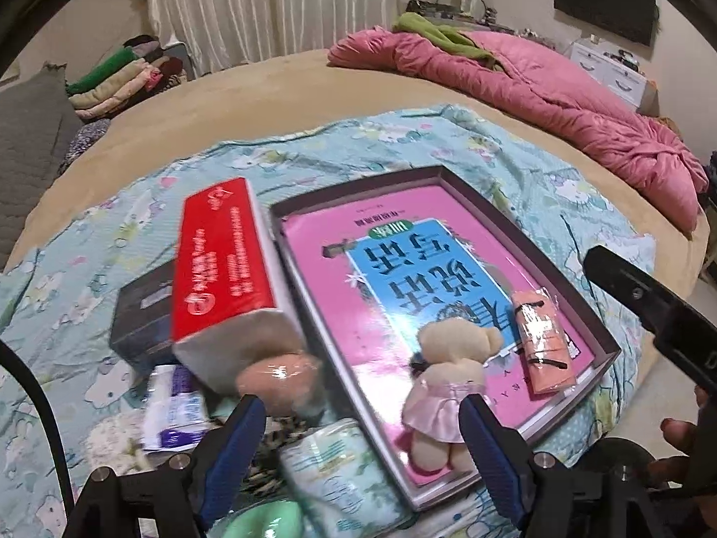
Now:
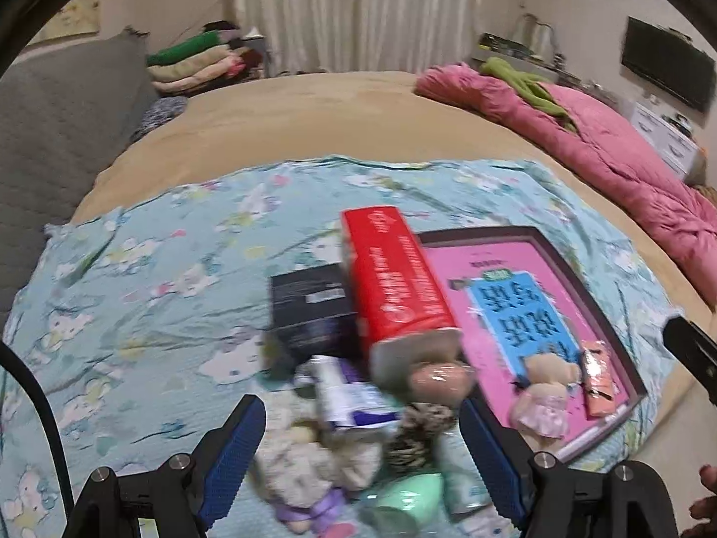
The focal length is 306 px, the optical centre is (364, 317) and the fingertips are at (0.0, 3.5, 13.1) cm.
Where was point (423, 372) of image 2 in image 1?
[250, 371]
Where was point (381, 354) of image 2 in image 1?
[187, 356]
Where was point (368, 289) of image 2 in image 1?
[178, 280]
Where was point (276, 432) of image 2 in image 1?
[111, 457]
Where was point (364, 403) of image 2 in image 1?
[176, 420]
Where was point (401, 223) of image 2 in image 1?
[243, 194]
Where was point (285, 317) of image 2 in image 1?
[120, 330]
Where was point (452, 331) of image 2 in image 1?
[264, 313]
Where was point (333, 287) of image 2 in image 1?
[166, 285]
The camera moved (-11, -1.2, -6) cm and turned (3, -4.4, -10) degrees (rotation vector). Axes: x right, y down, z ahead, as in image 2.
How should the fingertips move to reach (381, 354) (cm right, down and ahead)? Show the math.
Match in image 1: (187, 356)
Lens distortion: too large to triangulate
Estimated depth: about 22.9 cm
Right of the camera = (x - centre x) * depth / focal length = (381 - 364) * 22.9 / 306 = 1.3 cm
Down from the camera = (y - centre y) * depth / focal length = (354 - 317) * 22.9 / 306 = 2.8 cm
Offset = (right, down, depth) - fingertips = (1.3, 2.8, 22.9) - (0.0, 3.5, 13.1) = (1.3, -0.7, 9.8) cm
Between the fingers? no
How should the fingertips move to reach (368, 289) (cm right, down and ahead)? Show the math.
Match in image 1: (178, 280)
Lens distortion: too large to triangulate
Estimated depth: about 25.0 cm
Right of the camera = (x - centre x) * depth / focal length = (368 - 364) * 25.0 / 306 = 0.3 cm
Down from the camera = (y - centre y) * depth / focal length = (289 - 317) * 25.0 / 306 = -2.3 cm
Offset = (right, down, depth) - fingertips = (0.3, -2.3, 25.0) - (0.0, 3.5, 13.1) = (0.3, -5.8, 11.9) cm
Between the fingers? no
